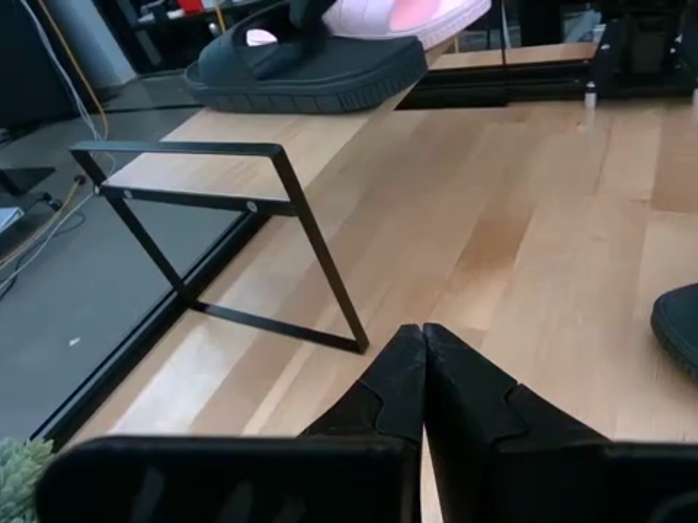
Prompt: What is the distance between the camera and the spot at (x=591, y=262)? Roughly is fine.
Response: 36 cm

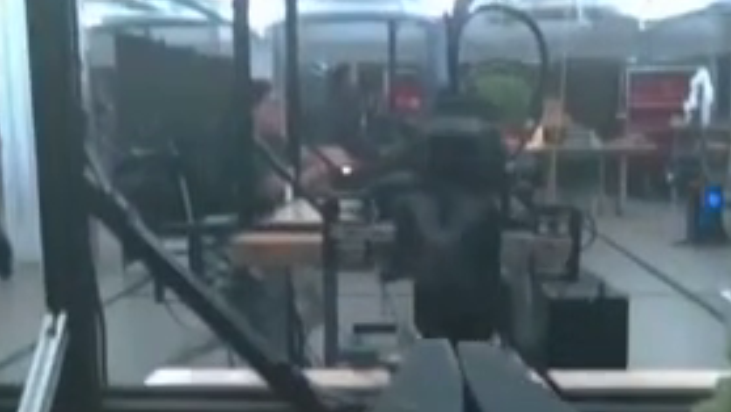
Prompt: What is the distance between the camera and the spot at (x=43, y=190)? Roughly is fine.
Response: 78 cm

